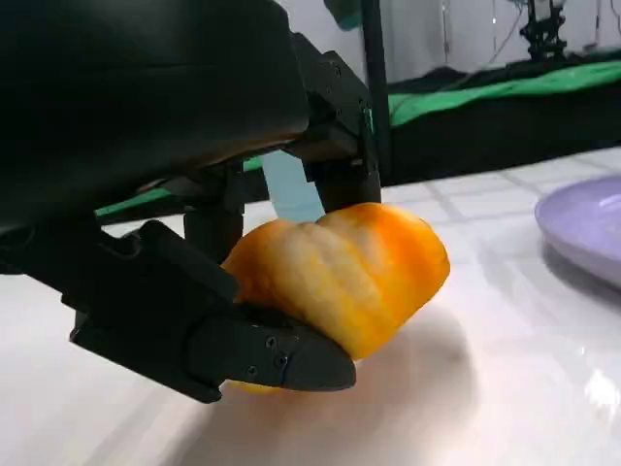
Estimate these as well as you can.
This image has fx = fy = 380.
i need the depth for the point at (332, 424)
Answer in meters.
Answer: ~0.145 meters
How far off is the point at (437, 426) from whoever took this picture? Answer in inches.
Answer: ~5.3 inches
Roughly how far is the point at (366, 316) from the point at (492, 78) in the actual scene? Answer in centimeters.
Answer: ~75.7 centimeters
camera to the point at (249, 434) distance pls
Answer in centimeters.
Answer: ~14.7 centimeters
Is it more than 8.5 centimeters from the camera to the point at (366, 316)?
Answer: yes
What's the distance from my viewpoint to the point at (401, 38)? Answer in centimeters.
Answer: ~146.7 centimeters
